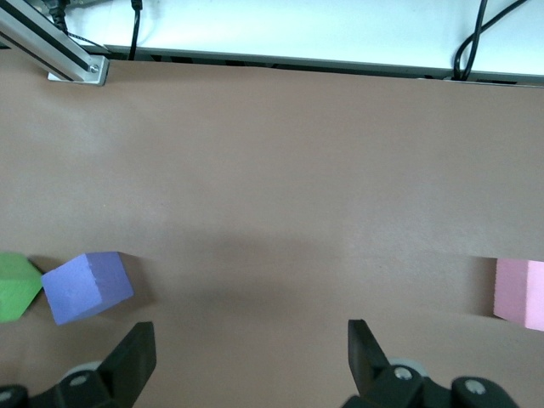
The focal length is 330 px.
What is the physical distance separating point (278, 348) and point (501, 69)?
408mm

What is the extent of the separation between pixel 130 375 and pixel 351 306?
11.18 inches

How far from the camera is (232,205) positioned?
1.310 ft

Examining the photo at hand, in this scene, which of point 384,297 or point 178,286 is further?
point 178,286

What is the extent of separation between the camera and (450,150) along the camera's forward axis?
372mm

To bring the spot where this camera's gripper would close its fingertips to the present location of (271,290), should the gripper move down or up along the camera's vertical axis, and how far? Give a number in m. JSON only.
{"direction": "down", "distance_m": 0.038}

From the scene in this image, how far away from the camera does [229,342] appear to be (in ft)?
1.24

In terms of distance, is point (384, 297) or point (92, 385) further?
point (384, 297)

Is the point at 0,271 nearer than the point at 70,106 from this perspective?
Yes

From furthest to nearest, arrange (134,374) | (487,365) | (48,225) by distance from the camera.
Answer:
(48,225) > (487,365) > (134,374)

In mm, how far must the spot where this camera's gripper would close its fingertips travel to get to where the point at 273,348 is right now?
231

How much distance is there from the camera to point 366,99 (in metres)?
0.39

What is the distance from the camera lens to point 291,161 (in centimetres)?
39.6

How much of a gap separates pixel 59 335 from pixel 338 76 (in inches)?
18.71

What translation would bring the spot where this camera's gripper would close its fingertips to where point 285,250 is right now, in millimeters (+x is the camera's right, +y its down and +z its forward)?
(24, -7, 220)

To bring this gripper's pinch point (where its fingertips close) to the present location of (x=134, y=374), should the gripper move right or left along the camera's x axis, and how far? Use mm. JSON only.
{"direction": "left", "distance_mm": 43}

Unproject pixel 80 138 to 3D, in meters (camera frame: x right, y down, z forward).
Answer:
(-0.261, -0.090, 0.440)

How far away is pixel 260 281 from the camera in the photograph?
1.256ft

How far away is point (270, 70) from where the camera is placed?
0.41 m

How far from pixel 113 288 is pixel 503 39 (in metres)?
0.53

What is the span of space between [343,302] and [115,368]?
0.29 meters

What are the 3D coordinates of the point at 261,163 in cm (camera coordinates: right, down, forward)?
(-1.5, -5.1, 40.1)

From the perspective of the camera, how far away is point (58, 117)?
44.9cm

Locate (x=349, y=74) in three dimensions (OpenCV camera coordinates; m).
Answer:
(0.096, -0.167, 0.417)

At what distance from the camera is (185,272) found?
39.7 cm

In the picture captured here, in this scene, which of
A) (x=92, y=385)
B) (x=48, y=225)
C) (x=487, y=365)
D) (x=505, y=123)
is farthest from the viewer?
(x=48, y=225)

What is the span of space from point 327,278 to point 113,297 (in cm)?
24.1
